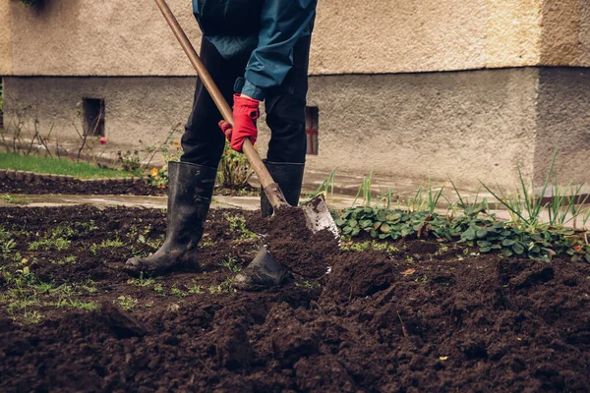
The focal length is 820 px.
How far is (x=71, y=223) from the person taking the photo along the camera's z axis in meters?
4.42

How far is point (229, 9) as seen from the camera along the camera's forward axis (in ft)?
10.5

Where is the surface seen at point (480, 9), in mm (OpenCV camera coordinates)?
(1389, -1404, 6125)

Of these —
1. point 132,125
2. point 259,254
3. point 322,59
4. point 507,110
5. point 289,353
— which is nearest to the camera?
point 289,353

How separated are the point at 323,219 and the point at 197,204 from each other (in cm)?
71

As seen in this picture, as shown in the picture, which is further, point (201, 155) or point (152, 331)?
point (201, 155)

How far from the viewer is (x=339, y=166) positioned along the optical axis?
7359 millimetres

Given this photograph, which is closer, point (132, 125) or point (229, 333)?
point (229, 333)

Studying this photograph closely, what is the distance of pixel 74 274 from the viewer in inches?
132

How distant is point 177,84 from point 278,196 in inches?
238

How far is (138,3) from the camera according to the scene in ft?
30.5

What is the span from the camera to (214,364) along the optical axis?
7.04ft

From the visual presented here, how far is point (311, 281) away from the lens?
332 centimetres

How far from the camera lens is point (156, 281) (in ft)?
10.9

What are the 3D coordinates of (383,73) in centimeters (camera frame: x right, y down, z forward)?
(75, -104, 686)

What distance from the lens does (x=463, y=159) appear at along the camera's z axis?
6391 millimetres

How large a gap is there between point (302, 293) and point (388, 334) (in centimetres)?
65

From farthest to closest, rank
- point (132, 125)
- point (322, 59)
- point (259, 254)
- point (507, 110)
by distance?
point (132, 125), point (322, 59), point (507, 110), point (259, 254)

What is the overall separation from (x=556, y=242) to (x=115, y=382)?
8.20ft

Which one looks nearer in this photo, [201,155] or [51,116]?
[201,155]

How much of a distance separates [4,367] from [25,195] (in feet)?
12.6

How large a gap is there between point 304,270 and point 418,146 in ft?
12.9

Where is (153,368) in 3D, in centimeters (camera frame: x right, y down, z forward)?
(-36, 44, 210)
